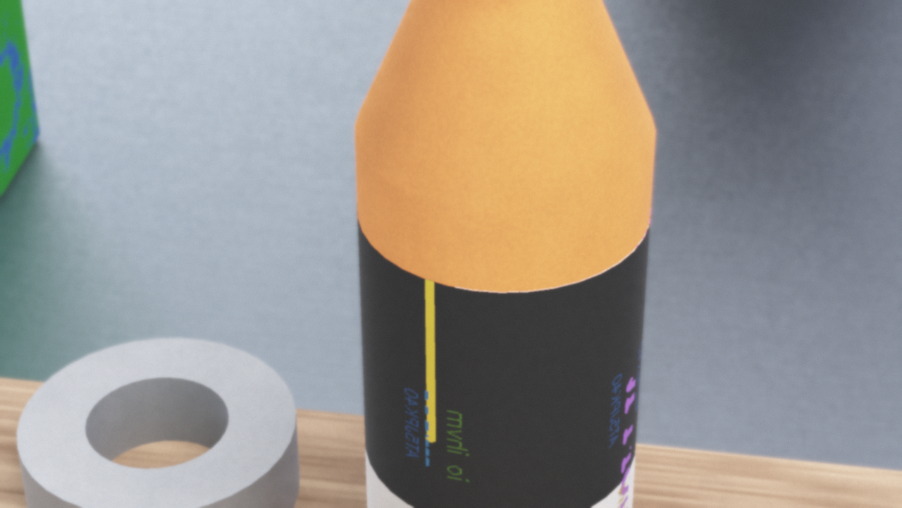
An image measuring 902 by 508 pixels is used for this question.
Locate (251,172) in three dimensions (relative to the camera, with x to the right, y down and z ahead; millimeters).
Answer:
(-209, -86, 2122)

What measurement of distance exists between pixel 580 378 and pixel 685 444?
141.0 cm

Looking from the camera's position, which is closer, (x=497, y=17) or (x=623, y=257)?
(x=497, y=17)

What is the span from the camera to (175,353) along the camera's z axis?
472 millimetres

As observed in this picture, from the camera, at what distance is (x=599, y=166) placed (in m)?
0.346

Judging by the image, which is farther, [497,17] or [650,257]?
[650,257]

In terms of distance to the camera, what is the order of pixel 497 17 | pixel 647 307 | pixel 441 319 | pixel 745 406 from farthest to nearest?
1. pixel 647 307
2. pixel 745 406
3. pixel 441 319
4. pixel 497 17

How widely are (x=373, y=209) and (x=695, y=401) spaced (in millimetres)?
1475

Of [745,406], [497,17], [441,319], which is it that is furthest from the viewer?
[745,406]

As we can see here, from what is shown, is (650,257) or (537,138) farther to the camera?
(650,257)

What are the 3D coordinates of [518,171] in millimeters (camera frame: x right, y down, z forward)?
(11, -14, 341)

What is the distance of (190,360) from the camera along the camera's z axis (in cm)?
47.0

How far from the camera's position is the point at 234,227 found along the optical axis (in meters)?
2.038

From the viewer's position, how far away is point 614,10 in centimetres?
241.7

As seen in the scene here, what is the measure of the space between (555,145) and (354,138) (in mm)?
1843

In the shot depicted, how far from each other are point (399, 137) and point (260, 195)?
5.739ft

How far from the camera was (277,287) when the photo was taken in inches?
76.86

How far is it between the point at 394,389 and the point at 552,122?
0.066 metres

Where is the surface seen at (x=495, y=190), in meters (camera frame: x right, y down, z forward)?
(0.007, -0.011, 0.342)

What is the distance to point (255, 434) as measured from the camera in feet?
1.470

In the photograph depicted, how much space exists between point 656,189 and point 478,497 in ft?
5.676

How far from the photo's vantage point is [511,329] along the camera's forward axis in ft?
1.169

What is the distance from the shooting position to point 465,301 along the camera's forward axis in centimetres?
35.4
